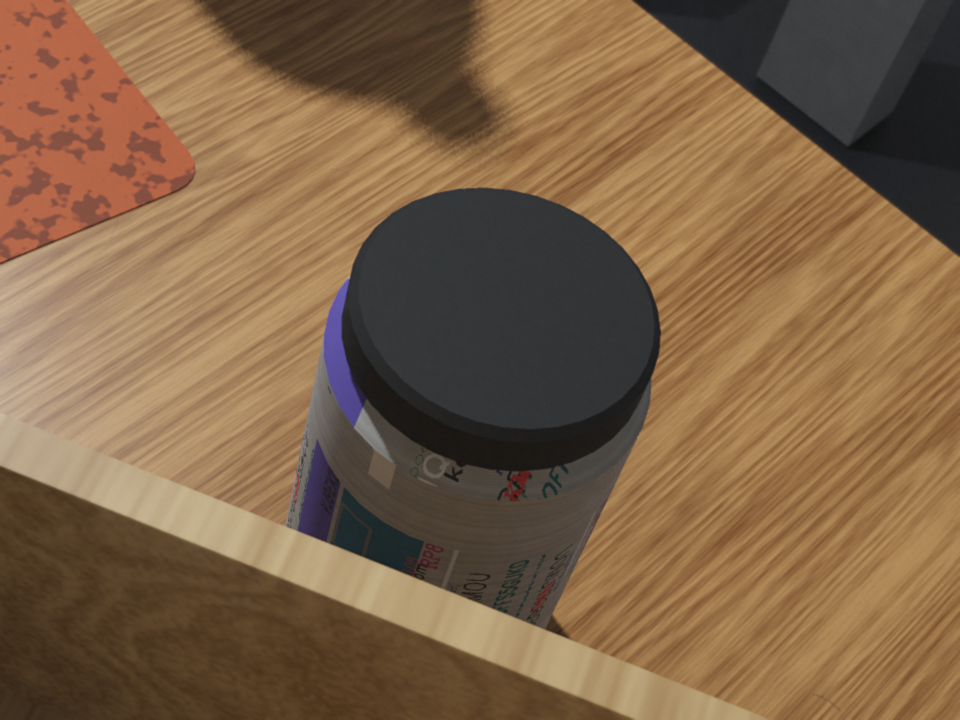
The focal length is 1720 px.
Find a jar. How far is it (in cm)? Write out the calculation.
Position in the image: (477, 396)
Opposite edges: (326, 326), (631, 448)
Size in the image = √((631 - 326)² + (448 - 326)²) = 328 px
Actual size ≈ 7.2 cm
Depth = focal length · actual size / size in the image = 1720 · 7.2 / 328 = 37.8 cm
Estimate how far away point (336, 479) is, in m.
0.38
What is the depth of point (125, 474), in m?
0.25
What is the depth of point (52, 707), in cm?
30.5
